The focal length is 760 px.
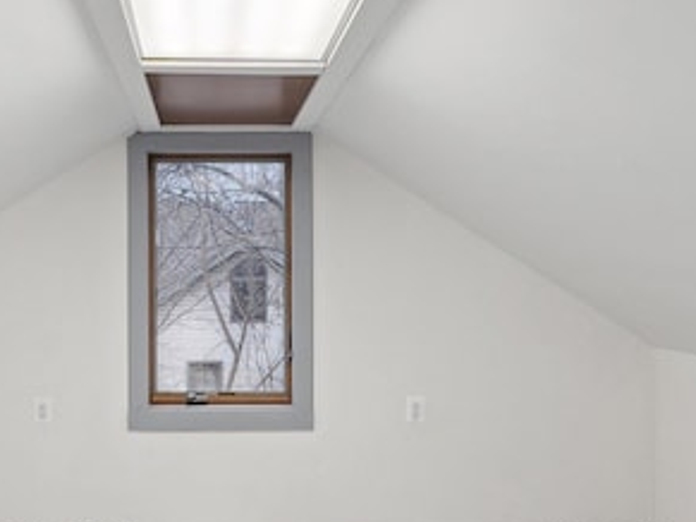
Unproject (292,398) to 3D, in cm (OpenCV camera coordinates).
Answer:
(-25, 60, 328)

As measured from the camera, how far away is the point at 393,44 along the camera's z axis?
2.17m

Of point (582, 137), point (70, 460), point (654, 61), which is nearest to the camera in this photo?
point (654, 61)

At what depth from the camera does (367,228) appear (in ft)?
11.1

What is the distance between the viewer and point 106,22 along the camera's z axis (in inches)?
73.0

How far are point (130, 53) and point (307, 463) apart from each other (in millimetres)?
1916

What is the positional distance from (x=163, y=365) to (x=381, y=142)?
1356 millimetres

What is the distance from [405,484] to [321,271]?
0.99 m

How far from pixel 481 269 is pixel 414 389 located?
60 cm

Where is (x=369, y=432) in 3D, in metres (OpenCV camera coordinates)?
(0.08, 0.75, 3.32)

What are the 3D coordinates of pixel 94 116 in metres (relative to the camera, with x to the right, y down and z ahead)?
(-0.94, -0.53, 2.70)

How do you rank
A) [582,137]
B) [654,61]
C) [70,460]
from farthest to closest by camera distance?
[70,460] > [582,137] > [654,61]

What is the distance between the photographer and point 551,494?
11.3 feet

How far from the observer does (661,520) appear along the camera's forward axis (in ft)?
11.4

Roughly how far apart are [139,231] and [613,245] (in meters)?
1.83

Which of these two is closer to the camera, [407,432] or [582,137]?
[582,137]

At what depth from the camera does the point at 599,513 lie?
11.4 ft

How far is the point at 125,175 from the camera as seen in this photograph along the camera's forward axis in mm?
3202

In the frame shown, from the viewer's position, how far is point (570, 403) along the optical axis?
11.4 ft

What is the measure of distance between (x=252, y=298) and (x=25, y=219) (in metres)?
1.06

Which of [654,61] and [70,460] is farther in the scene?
[70,460]

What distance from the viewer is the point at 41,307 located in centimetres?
310
